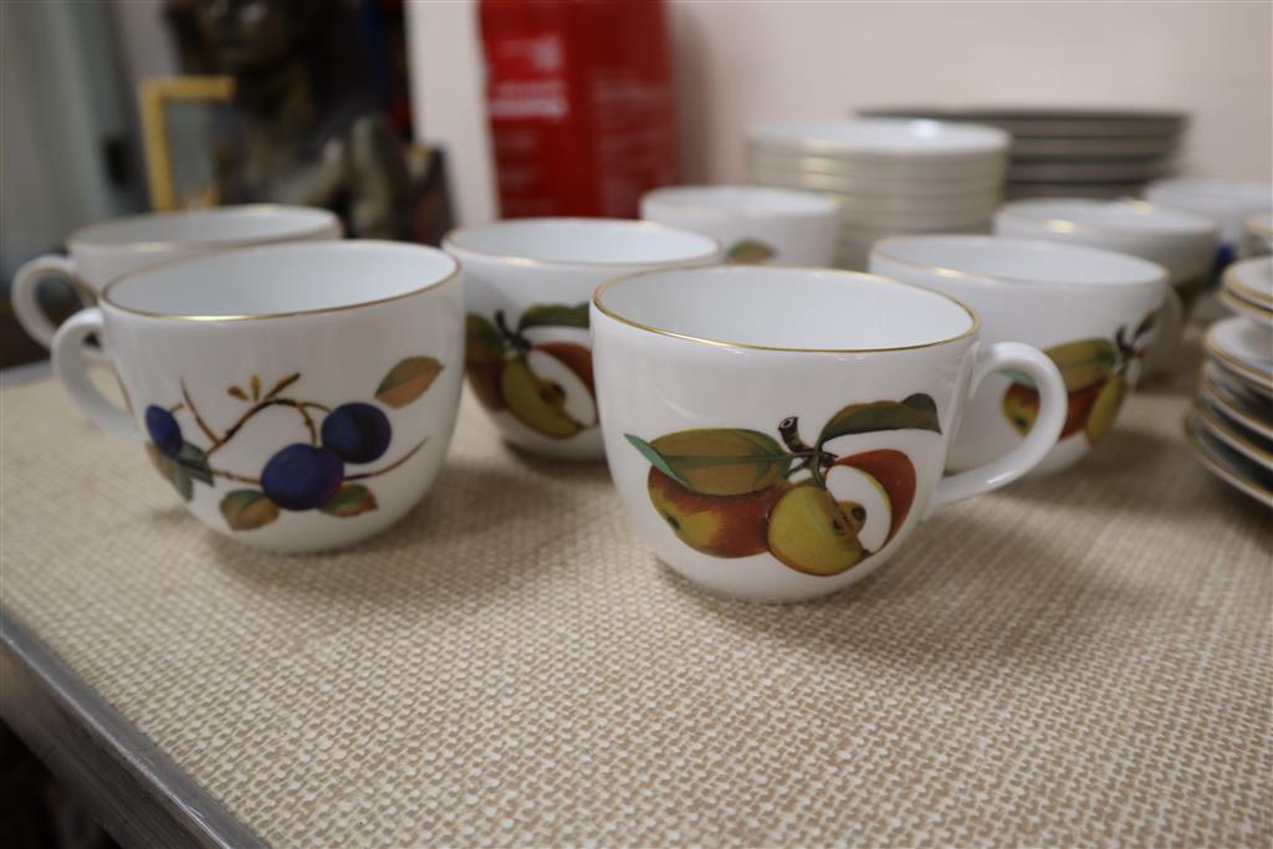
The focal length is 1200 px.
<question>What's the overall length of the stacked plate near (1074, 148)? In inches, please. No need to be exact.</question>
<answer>Maybe 9 in.</answer>
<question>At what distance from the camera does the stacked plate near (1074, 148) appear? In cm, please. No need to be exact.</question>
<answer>90 cm from the camera.</answer>
